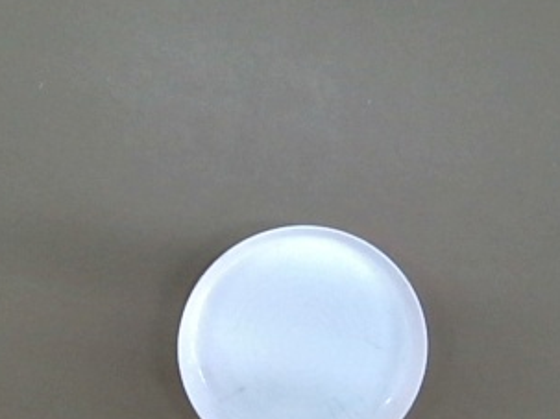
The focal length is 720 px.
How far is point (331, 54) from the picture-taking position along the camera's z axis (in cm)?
53.2

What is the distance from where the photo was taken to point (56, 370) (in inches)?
21.15

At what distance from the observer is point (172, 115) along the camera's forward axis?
20.86 inches

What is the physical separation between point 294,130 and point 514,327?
22.7 cm

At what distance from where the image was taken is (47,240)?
53.1 cm

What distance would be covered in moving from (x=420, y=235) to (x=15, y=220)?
0.996ft

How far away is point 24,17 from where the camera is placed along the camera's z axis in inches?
20.53

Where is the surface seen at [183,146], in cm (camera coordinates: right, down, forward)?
(-7.1, -4.6, 53.1)

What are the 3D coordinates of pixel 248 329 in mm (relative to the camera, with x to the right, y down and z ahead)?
(-24, 91, 535)

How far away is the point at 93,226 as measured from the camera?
532 millimetres

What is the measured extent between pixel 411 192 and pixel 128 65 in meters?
0.23

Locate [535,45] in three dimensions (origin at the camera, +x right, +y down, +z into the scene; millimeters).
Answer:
(188, -121, 538)

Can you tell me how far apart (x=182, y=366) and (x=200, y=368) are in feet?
0.05

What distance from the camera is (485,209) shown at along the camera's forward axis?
54.3 cm

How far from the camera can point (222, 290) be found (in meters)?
0.53

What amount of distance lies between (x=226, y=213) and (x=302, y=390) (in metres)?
0.15

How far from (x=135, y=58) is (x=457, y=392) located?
35.1 centimetres

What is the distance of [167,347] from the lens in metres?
0.54
